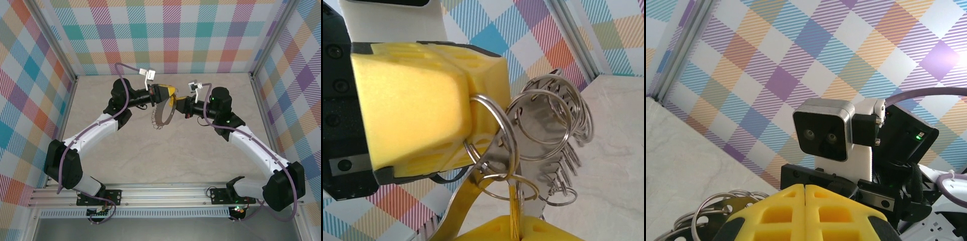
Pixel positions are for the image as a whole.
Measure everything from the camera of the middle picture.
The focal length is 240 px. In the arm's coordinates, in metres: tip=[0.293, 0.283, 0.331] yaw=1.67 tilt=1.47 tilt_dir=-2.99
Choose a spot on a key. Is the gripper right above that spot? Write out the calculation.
Key: at (515, 207)
Going straight down, the gripper lands at: (516, 230)
Gap right in the picture ≈ 0.009 m
Gap up in the picture ≈ -0.004 m
Picture right, in the arm's axes = (cos(yaw), sin(yaw)) = (cos(1.67), sin(1.67)) = (-0.099, 0.995)
Picture up, in the arm's axes = (-sin(yaw), cos(yaw)) = (-0.995, -0.099)
Move = gap right * picture right + gap up * picture up = 0.009 * (-0.099, 0.995) + (-0.004) * (-0.995, -0.099) = (0.003, 0.009) m
Target = tip + move = (0.293, 0.283) + (0.003, 0.009) = (0.296, 0.292) m
Distance to move = sqrt(0.003^2 + 0.009^2) = 0.009 m
Lined up (within 0.02 m)? 0.009 < 0.02, so yes
